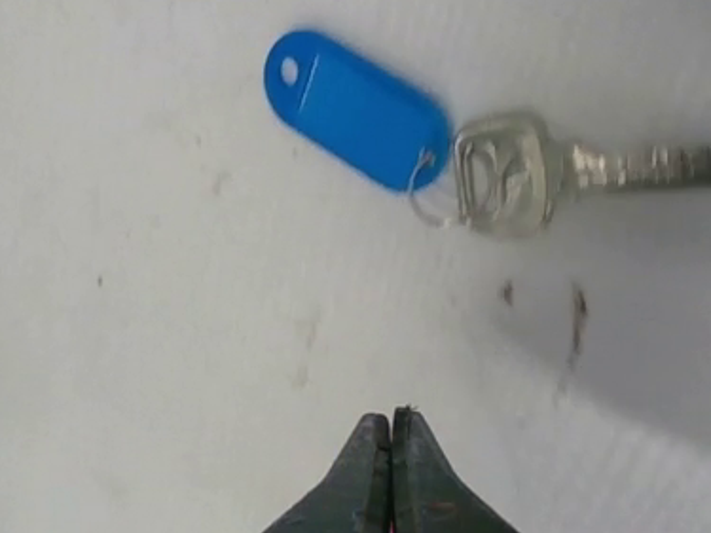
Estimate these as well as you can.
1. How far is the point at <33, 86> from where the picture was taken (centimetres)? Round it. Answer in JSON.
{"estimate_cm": 23}
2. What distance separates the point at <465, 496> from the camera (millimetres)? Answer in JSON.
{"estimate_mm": 99}
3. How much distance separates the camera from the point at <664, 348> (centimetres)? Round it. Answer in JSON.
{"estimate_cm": 16}
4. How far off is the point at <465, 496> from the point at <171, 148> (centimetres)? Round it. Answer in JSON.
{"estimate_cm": 14}
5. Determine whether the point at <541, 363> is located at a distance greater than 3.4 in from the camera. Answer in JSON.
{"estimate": true}
